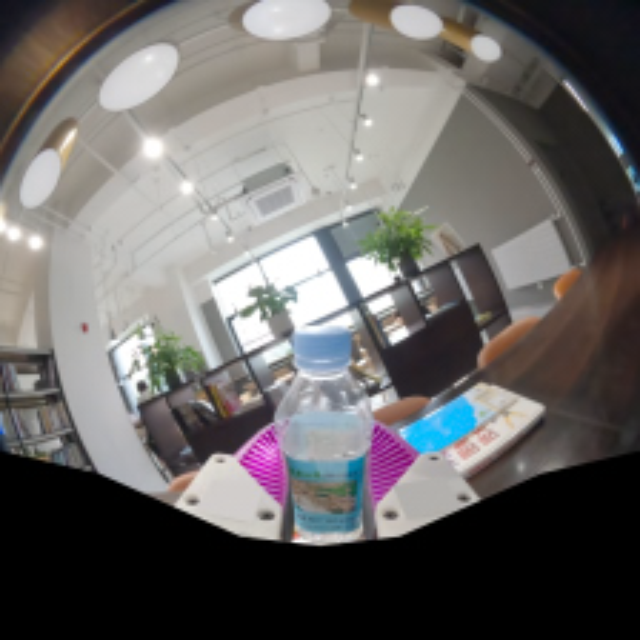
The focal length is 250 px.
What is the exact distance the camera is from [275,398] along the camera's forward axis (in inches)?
59.05

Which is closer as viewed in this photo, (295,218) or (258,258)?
(295,218)

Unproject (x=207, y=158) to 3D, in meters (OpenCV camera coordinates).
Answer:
(-1.718, -2.426, 2.891)

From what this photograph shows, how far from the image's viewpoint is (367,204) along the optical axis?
581.4cm

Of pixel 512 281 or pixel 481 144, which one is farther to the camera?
pixel 512 281

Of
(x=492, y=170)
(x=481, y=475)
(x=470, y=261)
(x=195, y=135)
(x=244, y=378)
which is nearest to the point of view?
(x=481, y=475)

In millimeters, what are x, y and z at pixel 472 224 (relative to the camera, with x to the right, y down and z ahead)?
(2540, -1587, 3388)

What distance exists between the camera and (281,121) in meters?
2.796

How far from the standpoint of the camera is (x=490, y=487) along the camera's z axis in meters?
0.241

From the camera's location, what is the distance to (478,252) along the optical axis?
1.587 meters

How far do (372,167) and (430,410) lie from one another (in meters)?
5.680

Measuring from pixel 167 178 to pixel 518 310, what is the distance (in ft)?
19.043

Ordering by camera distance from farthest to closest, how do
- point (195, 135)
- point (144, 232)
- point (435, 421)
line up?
point (144, 232) → point (195, 135) → point (435, 421)

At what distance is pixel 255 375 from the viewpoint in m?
1.505

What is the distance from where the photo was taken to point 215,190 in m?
3.745

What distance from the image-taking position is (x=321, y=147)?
377.3 cm

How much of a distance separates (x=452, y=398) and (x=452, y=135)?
13.334 feet

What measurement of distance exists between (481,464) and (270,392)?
1.359 metres

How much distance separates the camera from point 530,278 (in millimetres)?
2536

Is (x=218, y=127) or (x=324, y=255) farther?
(x=324, y=255)

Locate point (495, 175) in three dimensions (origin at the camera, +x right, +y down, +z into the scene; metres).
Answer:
(2.432, -1.996, 2.349)

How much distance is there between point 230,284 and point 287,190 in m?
3.652

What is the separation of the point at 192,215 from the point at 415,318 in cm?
432.6
